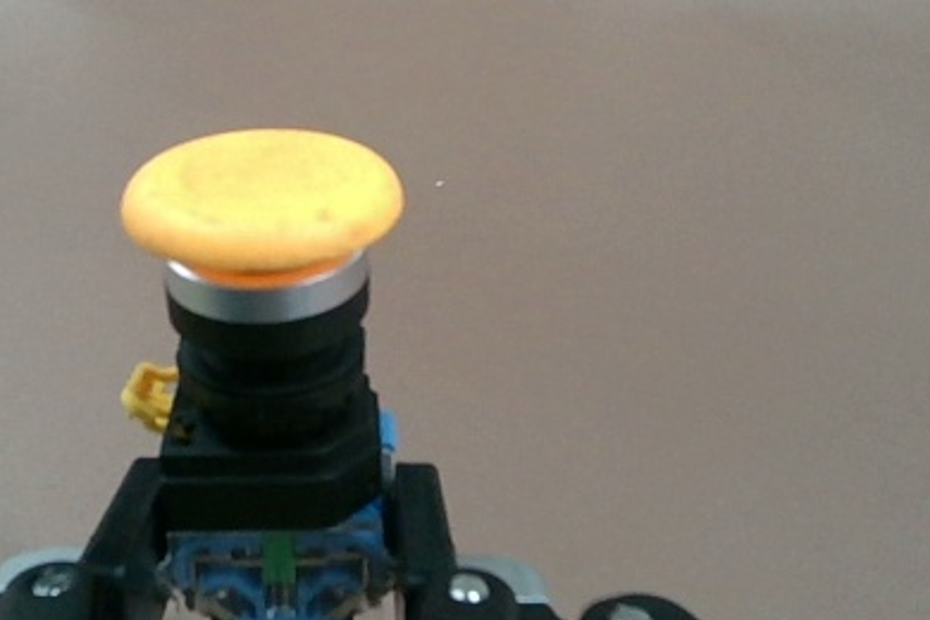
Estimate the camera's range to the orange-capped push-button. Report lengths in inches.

5

